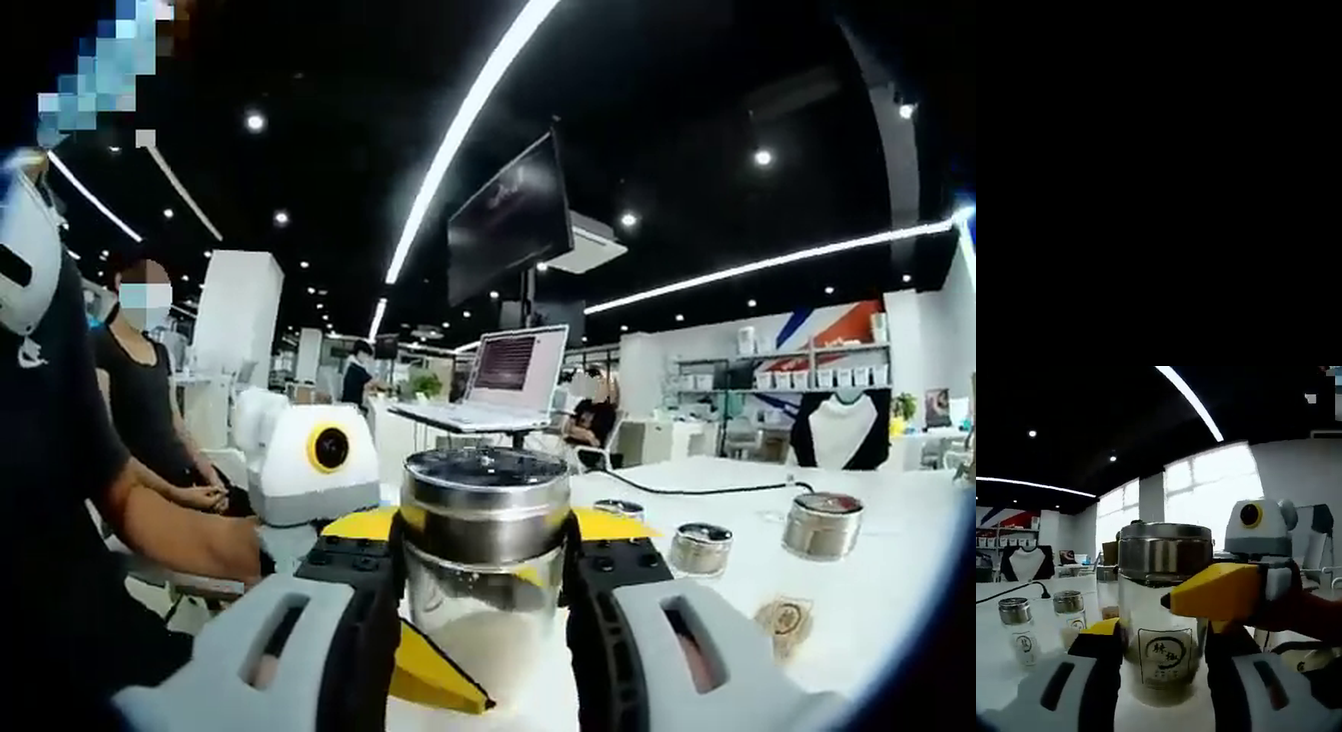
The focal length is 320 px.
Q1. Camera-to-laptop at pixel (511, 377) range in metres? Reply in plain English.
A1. 0.86m.

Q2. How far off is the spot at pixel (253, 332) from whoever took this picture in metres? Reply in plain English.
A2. Maybe 3.60m.

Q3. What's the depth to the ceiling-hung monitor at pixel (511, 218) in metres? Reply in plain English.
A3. 0.79m from the camera.

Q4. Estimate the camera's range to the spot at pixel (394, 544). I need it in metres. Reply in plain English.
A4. 0.09m.

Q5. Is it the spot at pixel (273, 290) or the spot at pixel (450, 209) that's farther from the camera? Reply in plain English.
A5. The spot at pixel (273, 290) sits farther back.

